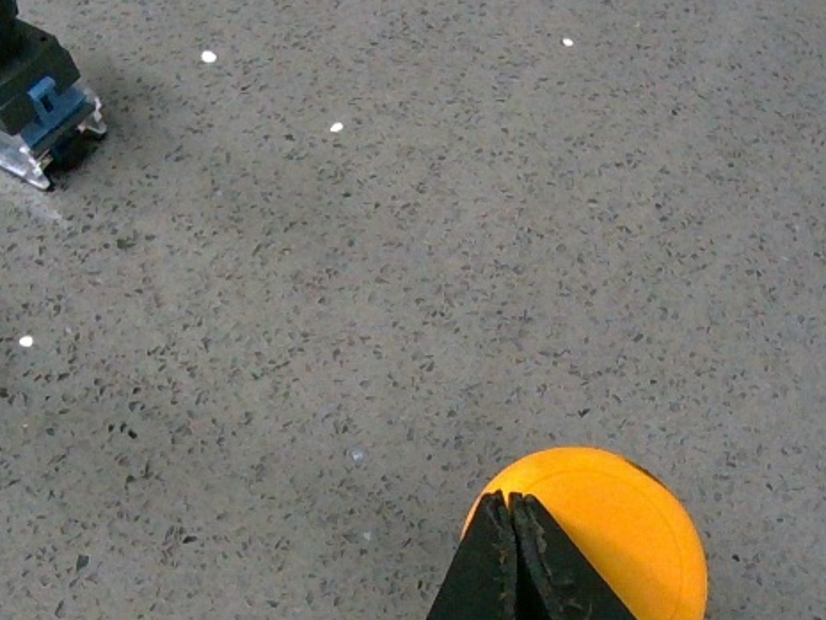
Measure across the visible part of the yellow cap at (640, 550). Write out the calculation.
True span ≈ 3.4 cm
Endpoints: (528, 454), (705, 606)
Span in the image = sqrt((705 - 528)^2 + (606 - 454)^2) = 233 px
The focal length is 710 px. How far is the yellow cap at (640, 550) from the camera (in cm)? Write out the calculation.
Depth = focal length * true span / span in the image = 710 * 3.4 / 233 = 10.4 cm
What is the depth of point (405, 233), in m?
0.225
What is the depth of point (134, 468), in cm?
18.5
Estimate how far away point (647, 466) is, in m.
0.196
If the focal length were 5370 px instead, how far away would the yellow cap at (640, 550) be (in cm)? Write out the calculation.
Depth = focal length * true span / span in the image = 5370 * 3.4 / 233 = 78.4 cm
